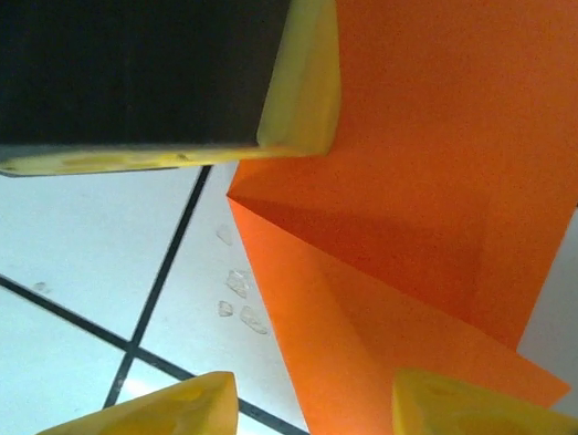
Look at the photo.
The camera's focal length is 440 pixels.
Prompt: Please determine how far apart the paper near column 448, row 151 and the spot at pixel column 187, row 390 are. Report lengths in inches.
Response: 3.9 in.

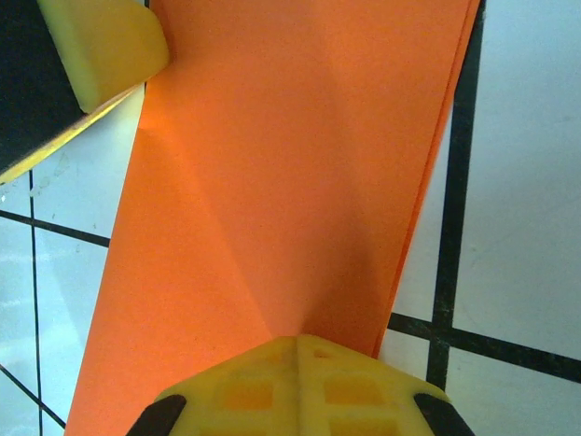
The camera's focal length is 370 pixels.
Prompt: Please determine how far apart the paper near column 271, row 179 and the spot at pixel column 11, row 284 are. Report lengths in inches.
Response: 7.9 in.

